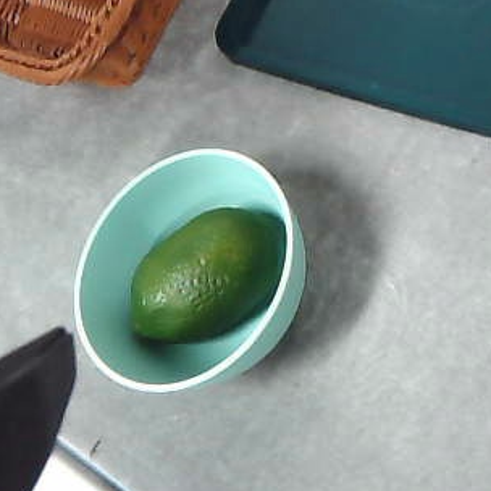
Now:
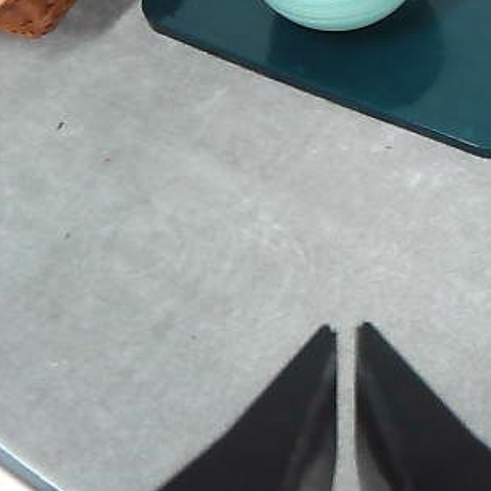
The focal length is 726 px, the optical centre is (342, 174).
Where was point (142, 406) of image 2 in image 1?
[256, 457]
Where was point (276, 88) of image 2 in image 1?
[354, 108]
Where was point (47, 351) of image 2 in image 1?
[167, 404]
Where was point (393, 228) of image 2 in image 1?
[486, 252]
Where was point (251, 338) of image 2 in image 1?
[351, 383]
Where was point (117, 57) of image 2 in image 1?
[200, 96]
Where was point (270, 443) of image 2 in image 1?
on the gripper
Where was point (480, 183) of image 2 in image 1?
out of view
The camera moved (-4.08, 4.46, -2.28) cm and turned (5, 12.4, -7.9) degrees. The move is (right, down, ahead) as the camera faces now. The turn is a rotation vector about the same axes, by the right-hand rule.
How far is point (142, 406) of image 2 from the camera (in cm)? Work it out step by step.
In image 1: (256, 457)
Lens distortion: small
Corrected for the turn = (256, 457) rotated by (-5, -12.4, 7.9) degrees = (35, 524)
Disparity in y = 524 - 406 = 118 px
Pixels from centre = 524 - 174 = 350 px
Depth = (focal length * move down - pixels from centre * move ahead) / disparity = (726 * 4.46 - 350 * (-2.28)) / 118 = (3237.96 - (-798)) / 118 = 4035.96 / 118 = 34.2 cm
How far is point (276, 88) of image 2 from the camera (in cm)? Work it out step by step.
In image 1: (354, 108)
Lens distortion: small
Corrected for the turn = (354, 108) rotated by (-5, -12.4, 7.9) degrees = (200, 162)
Disparity in x = 200 - 276 = -76 px
Pixels from centre = 200 - 342 = -142 px
Depth = (focal length * move right - pixels from centre * move ahead) / disparity = (726 * (-4.08) - (-142) * (-2.28)) / (-76) = (-2962.08 - 323.76) / (-76) = -3285.84 / (-76) = 43.2 cm
